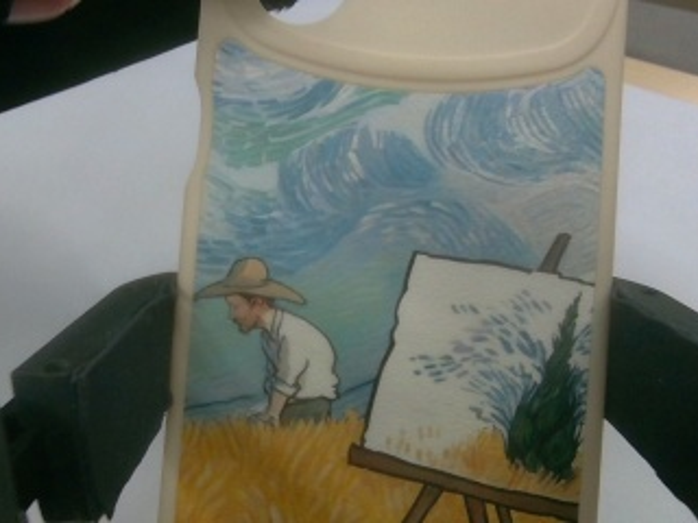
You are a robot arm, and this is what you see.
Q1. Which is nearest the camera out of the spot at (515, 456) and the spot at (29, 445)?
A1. the spot at (29, 445)

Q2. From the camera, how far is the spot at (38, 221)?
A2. roughly 0.265 meters

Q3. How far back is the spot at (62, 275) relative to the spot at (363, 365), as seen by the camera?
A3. roughly 0.162 meters

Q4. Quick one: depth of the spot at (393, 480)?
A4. roughly 0.075 meters

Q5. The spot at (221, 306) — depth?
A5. roughly 0.075 meters

